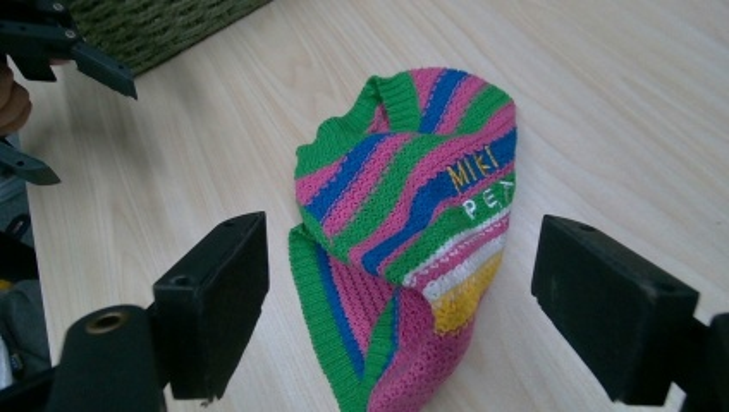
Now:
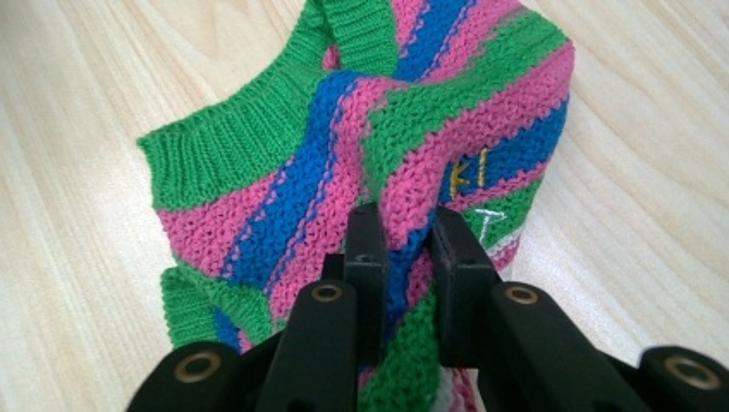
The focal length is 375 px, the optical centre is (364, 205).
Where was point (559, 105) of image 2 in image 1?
[508, 131]
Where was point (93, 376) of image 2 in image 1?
hidden
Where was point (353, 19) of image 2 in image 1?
[394, 93]
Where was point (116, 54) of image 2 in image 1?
[257, 124]
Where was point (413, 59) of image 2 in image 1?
[429, 117]
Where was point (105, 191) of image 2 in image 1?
[254, 196]
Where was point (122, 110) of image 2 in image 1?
[264, 152]
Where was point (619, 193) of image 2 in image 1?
[559, 183]
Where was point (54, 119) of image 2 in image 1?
[227, 159]
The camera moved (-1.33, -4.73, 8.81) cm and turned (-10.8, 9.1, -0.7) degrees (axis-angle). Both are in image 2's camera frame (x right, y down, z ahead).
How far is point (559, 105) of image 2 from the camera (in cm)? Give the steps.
Same point in image 1: (508, 131)
Lens distortion: small
Without the rotation = (508, 131) rotated by (10.8, -9.1, 0.7) degrees = (450, 61)
Shift in x = 450 - 559 = -109 px
Pixels from centre = 450 - 364 = 86 px
Depth = (focal length · move right - pixels from centre · move ahead) / shift = (375 · (-1.33) - 86 · 8.81) / (-109) = (-498.75 - 757.66) / (-109) = -1256.41 / (-109) = 11.5 cm
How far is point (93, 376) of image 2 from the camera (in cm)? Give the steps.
Same point in image 1: hidden, so can't triangulate
Depth by eye ≈ 13.6 cm
